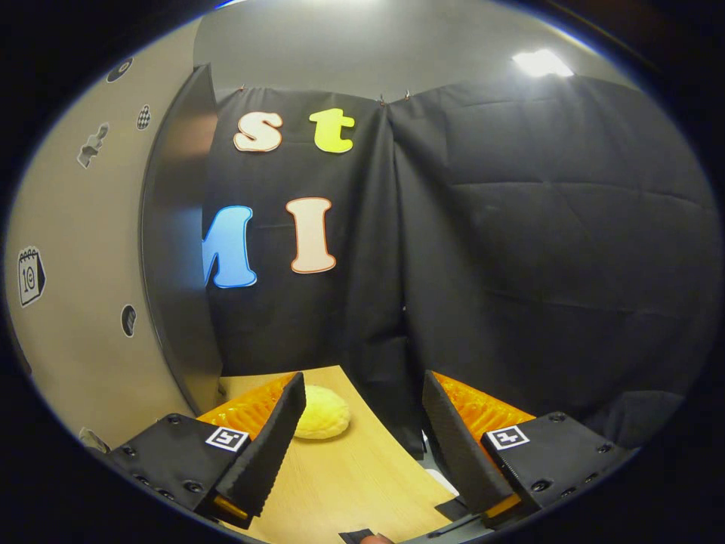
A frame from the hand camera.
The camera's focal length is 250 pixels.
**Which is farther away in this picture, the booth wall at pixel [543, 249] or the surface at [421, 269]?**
surface at [421, 269]

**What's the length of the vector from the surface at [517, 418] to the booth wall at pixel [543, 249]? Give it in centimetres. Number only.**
64.4

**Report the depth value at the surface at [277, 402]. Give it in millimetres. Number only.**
101

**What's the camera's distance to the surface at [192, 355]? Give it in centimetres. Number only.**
35.6

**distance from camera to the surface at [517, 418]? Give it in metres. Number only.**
0.072

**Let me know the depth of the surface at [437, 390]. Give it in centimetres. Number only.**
11.1

